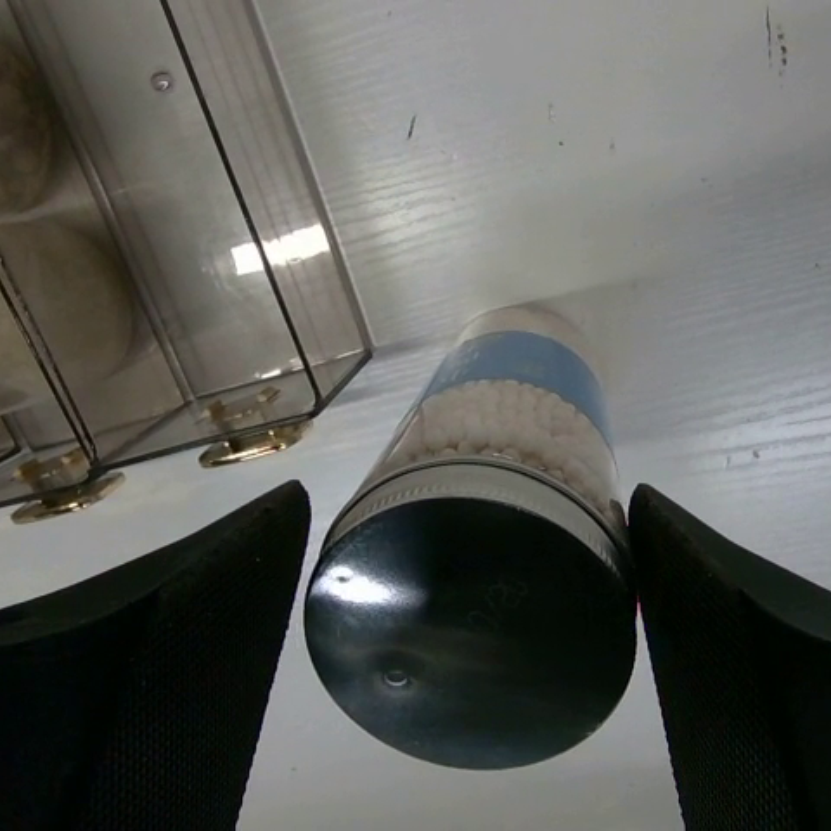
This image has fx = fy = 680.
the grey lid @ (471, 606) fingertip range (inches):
1.5
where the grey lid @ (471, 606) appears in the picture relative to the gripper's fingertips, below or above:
below
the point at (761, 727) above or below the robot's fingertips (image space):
below
